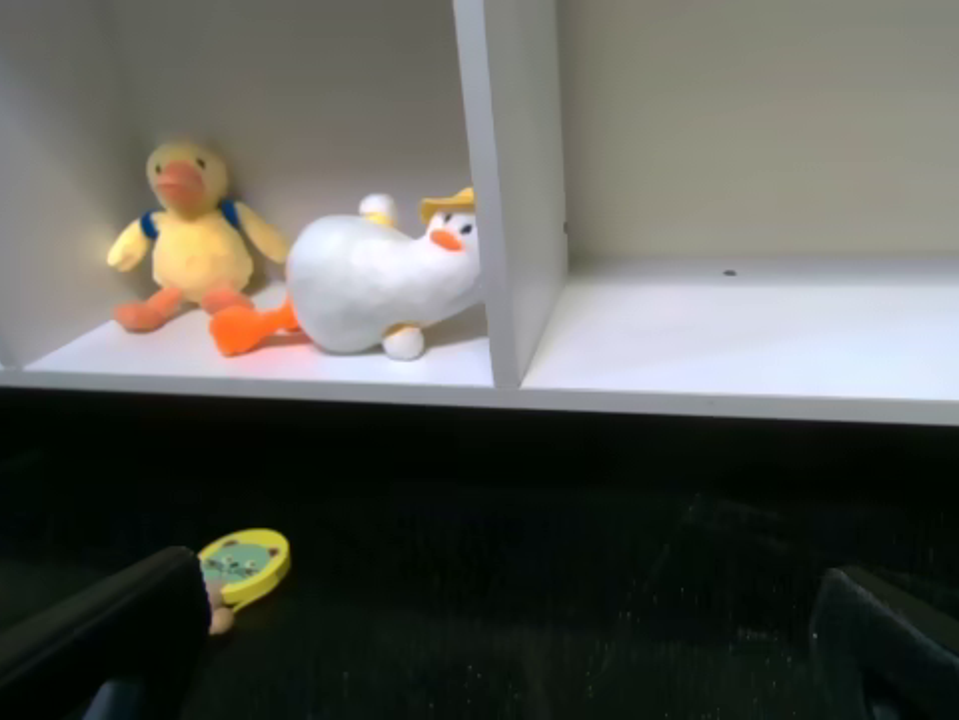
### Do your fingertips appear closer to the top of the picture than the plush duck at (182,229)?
no

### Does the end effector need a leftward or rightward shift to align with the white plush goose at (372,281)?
left

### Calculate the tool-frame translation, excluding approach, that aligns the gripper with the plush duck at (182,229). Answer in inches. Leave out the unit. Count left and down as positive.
[+9.1, +2.0]

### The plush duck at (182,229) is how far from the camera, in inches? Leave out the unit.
17.1

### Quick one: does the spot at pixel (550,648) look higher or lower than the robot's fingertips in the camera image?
lower

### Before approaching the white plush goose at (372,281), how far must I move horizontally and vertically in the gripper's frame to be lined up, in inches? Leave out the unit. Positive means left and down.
[+3.1, +1.8]

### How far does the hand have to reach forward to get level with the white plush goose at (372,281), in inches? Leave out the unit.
9.4

